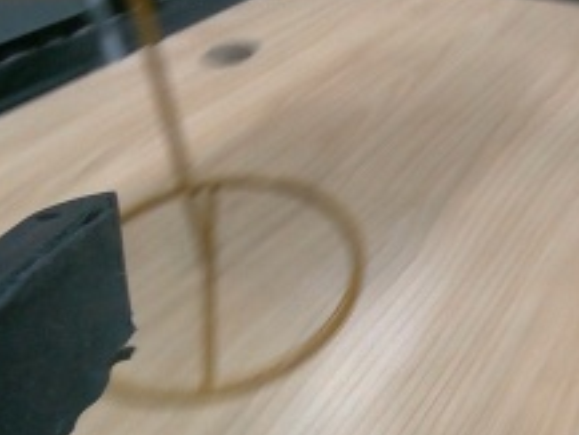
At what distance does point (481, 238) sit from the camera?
12.05 inches

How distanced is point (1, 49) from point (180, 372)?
213.6 cm

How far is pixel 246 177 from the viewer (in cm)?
37.5

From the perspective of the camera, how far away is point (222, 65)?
0.516 m

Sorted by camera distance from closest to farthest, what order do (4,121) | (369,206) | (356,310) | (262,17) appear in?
(356,310) → (369,206) → (4,121) → (262,17)

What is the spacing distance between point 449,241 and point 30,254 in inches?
10.35

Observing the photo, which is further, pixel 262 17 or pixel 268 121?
pixel 262 17

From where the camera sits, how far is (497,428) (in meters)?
0.223

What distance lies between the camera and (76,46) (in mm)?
2165

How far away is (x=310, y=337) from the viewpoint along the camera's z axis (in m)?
0.268

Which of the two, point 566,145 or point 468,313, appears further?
point 566,145

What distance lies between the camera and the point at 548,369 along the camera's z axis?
9.41 inches

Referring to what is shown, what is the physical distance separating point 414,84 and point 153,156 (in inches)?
8.13

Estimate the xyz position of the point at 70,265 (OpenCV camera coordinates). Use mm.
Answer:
(-28, 6, 79)

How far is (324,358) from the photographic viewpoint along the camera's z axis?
0.858 ft

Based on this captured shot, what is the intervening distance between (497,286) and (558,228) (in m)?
0.058

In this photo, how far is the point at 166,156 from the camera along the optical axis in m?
0.412

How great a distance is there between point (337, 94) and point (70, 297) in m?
0.394

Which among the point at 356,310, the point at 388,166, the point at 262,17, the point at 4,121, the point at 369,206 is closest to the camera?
the point at 356,310

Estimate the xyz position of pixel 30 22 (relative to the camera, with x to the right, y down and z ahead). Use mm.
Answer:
(-735, -558, 1712)

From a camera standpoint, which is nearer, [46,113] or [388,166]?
[388,166]

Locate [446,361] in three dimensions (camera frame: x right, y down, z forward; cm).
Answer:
(6.9, 6.3, 25.0)

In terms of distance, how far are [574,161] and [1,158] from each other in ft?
1.293
